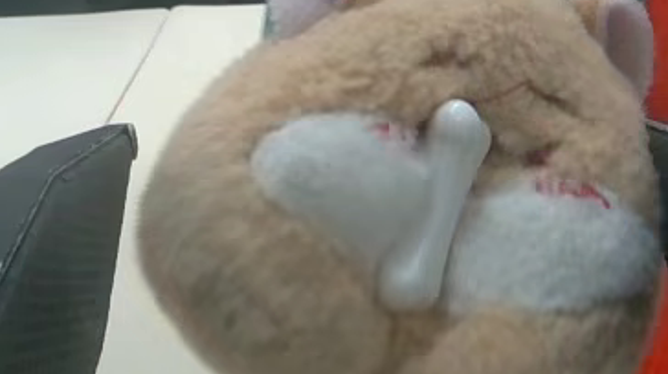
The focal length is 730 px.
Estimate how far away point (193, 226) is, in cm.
8.4
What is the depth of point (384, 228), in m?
0.081
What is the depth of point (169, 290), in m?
0.086
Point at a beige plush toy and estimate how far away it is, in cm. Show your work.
Location: (400, 211)
Opposite edges: (165, 149), (659, 269)
Apparent span = sqrt((659 - 165)**2 + (269 - 149)**2) = 508 px
Real span ~ 6.1 cm
Depth = focal length * real span / apparent span = 730 * 6.1 / 508 = 8.8 cm
